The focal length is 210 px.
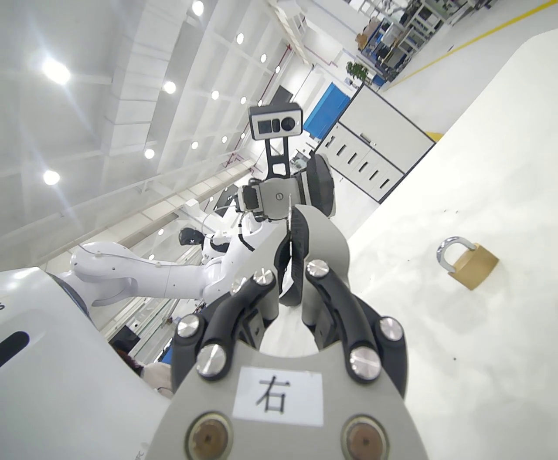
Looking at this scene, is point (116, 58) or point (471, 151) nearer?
point (471, 151)

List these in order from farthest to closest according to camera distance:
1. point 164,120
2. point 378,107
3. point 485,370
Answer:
point 164,120 → point 378,107 → point 485,370

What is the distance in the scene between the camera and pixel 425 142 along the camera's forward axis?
6.103 feet

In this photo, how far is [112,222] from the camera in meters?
4.903

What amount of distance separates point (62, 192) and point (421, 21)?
837.2 cm

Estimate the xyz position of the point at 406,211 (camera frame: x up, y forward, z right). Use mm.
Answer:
(10, 416, 246)

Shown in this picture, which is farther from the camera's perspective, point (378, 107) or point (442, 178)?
point (378, 107)

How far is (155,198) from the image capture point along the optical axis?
565.6cm

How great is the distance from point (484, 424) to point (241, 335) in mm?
223

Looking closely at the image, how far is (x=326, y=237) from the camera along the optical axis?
10.7 cm

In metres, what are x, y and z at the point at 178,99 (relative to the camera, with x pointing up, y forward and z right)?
(2.497, 4.278, -2.268)

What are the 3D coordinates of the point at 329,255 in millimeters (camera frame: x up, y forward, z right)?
(-19, 102, 22)

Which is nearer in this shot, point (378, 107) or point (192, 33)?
point (378, 107)

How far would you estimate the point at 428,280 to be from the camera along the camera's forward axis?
0.277m

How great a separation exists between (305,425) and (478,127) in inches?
20.23

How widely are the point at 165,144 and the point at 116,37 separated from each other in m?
2.253

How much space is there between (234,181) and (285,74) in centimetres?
388.9

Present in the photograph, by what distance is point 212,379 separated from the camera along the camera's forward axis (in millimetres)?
58

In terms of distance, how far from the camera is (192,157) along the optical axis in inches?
235.35

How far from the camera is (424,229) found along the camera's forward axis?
13.45 inches

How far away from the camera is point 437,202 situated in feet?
1.150

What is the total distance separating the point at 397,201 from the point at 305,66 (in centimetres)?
768.7

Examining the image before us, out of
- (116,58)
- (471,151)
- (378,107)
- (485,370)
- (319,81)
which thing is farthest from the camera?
(319,81)
